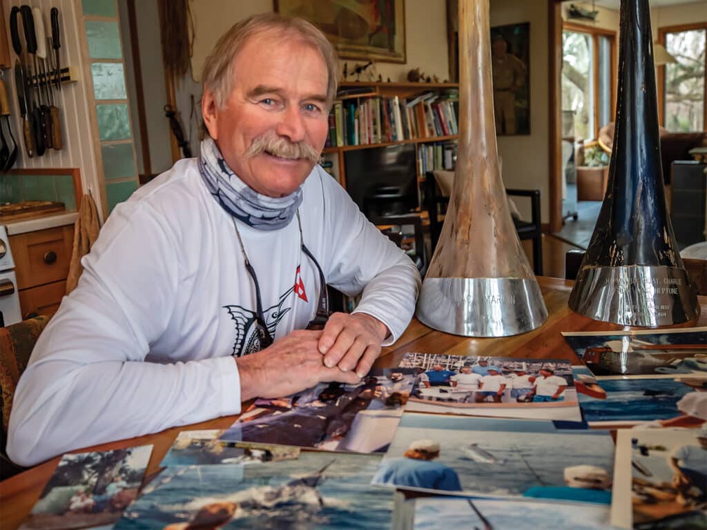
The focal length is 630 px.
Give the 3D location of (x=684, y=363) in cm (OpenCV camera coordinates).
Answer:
(48, 14, 91)

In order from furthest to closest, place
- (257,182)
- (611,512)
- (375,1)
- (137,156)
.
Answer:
(375,1)
(137,156)
(257,182)
(611,512)

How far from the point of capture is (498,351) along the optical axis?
1006 mm

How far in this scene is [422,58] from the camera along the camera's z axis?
5.12 metres

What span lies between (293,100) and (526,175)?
5.86 metres

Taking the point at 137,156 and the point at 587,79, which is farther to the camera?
the point at 587,79

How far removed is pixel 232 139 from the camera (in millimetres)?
1125

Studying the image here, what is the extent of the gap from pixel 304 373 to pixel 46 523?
37 centimetres

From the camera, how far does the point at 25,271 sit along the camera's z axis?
238 cm

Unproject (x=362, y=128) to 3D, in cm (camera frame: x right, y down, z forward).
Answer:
(6, -93, 423)

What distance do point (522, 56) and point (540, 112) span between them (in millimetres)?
596

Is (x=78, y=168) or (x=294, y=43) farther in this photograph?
(x=78, y=168)

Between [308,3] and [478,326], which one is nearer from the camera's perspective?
[478,326]

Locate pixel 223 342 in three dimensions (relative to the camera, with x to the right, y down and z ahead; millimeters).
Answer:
(-231, 138, 1113)

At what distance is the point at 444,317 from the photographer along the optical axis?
43.6 inches

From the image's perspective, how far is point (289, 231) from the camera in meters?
1.27

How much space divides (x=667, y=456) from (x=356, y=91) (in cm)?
378

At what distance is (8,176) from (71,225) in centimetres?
63

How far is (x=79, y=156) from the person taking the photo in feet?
8.57

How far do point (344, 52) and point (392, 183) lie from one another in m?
0.96

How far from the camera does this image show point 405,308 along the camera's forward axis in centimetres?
117

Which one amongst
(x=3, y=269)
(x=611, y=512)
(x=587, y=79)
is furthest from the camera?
(x=587, y=79)

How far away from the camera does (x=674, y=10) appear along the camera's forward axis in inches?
411
